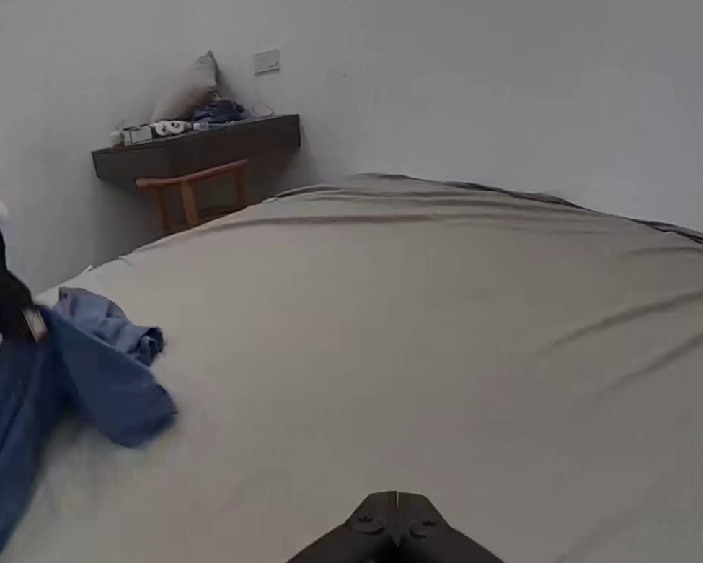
What depth would a depth sensor at the camera report for the point at 114,505? 31.6cm
From where this photo was taken, how far away is the point at 286,555? 27.1cm
The point at 543,215 and the point at 430,447: distance? 84.2cm
Let me know the depth of the point at 606,69. 88.4cm
